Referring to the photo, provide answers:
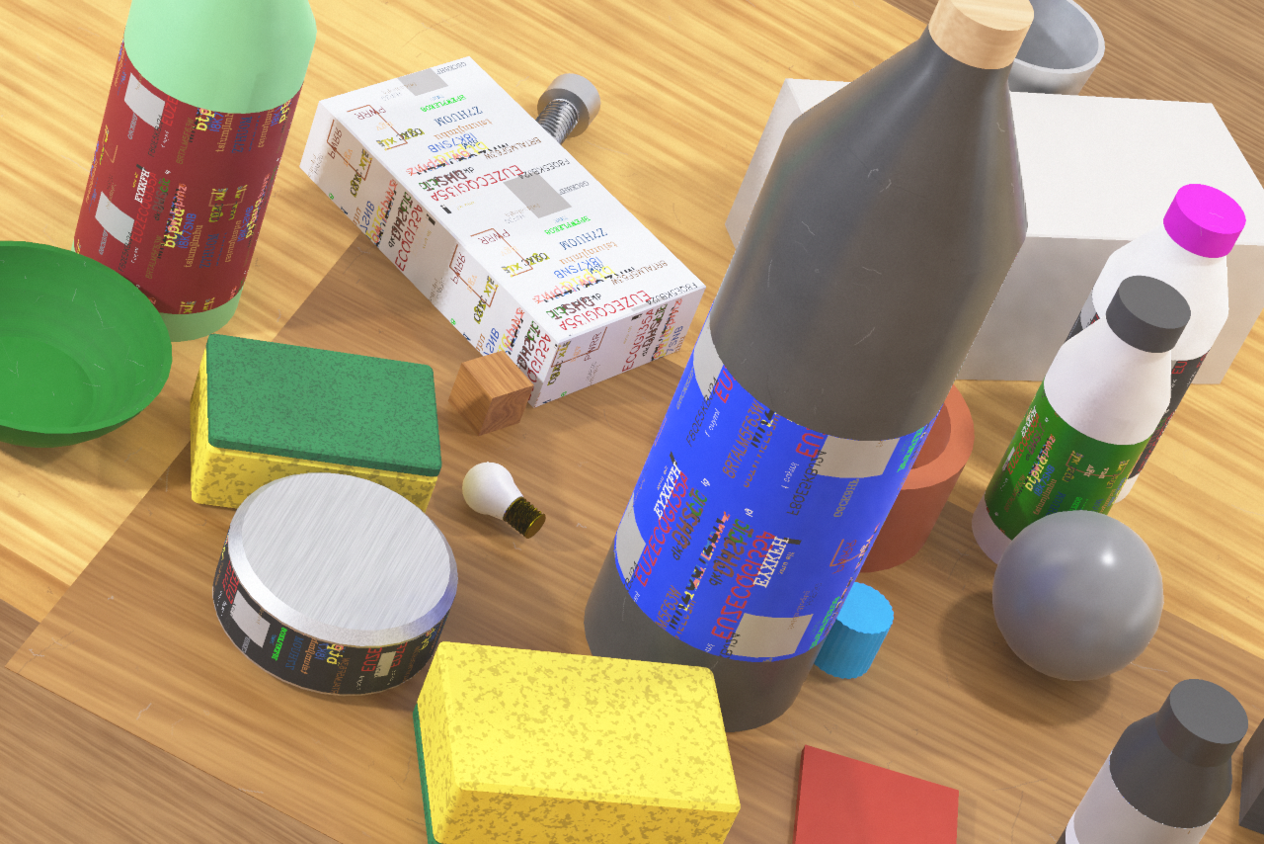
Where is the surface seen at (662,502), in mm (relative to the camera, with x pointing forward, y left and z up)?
(1171, -11, -29)

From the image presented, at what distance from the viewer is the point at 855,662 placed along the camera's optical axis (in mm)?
1253

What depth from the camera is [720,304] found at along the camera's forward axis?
112.9cm

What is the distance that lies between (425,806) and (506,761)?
0.042 metres

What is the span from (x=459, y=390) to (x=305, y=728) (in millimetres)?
190

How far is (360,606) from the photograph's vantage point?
1.160 metres

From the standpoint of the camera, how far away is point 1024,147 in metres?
1.402

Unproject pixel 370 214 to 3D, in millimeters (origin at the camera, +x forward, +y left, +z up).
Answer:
(1355, 108, 86)

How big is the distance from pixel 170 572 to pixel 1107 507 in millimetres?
380

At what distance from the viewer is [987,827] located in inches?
48.17

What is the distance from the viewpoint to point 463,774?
1112 millimetres

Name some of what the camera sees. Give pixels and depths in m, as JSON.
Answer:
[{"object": "bottle", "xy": [1164, 772], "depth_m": 1.162}, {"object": "bolt", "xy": [568, 107], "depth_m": 1.438}]

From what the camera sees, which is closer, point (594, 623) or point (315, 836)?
point (594, 623)

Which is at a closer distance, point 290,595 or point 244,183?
point 290,595

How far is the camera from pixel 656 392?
1.346 metres

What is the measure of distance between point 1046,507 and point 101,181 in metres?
0.393

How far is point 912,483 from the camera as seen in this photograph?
127.8 centimetres
